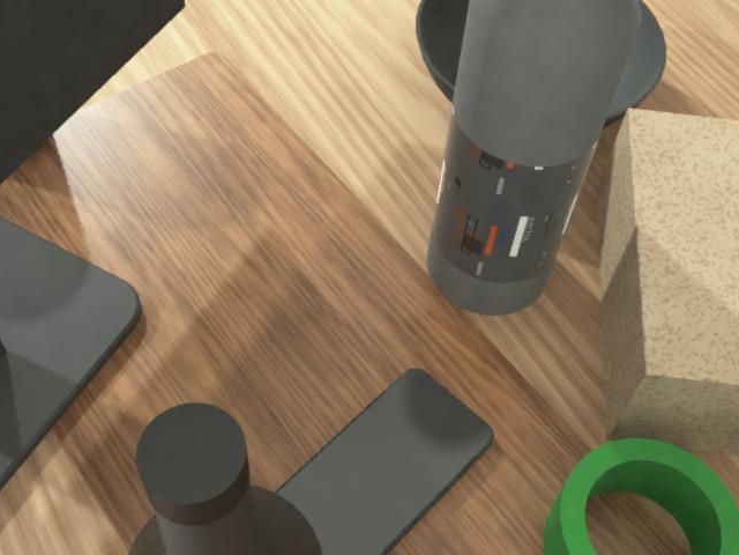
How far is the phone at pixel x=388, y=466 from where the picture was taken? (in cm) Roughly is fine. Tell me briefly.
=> About 57 cm.
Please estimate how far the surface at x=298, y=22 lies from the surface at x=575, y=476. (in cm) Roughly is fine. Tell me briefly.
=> Roughly 47 cm.
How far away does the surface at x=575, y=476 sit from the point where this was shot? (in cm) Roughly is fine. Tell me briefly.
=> The depth is 53 cm.
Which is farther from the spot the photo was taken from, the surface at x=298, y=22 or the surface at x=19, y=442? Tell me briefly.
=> The surface at x=298, y=22 is farther.
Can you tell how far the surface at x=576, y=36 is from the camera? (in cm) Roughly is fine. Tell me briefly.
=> It's 45 cm away.
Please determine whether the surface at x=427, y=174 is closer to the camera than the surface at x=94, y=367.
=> No
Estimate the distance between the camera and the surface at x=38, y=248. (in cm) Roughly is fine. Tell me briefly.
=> About 65 cm from the camera.
